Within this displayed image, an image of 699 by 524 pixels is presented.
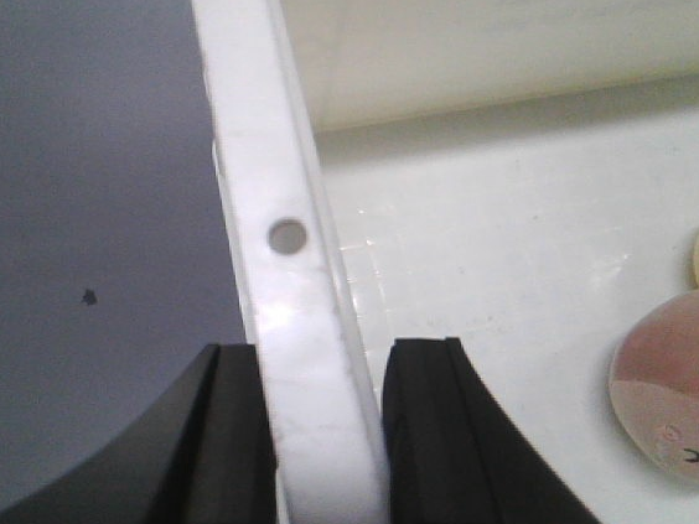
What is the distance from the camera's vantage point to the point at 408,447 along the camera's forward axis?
81 millimetres

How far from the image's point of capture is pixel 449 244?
342 millimetres

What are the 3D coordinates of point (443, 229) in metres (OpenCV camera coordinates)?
(0.052, -0.018, 0.344)

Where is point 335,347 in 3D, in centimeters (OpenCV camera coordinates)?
(-0.2, 1.2, 8.9)

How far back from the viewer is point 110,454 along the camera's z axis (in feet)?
0.255

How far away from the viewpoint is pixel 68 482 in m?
0.072

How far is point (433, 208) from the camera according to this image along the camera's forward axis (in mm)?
346

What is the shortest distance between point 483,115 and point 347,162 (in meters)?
0.091

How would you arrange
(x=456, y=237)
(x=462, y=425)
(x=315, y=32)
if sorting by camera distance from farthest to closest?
(x=456, y=237) > (x=315, y=32) > (x=462, y=425)

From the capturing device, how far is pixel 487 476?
2.96 inches

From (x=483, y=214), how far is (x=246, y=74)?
26.5cm

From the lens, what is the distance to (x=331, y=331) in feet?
0.294

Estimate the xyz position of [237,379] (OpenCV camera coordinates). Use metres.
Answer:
(-0.018, 0.019, 0.097)

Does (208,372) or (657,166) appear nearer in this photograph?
(208,372)

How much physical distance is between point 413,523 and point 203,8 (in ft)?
0.287

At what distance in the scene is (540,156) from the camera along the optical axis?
1.199ft

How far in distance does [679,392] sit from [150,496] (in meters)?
0.247

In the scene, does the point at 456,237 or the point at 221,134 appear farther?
the point at 456,237

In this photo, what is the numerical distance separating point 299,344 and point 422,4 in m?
0.203

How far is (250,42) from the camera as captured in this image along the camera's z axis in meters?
0.104

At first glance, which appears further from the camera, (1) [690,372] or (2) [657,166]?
(2) [657,166]

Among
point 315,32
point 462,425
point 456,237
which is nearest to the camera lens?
point 462,425

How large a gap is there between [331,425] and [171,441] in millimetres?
21
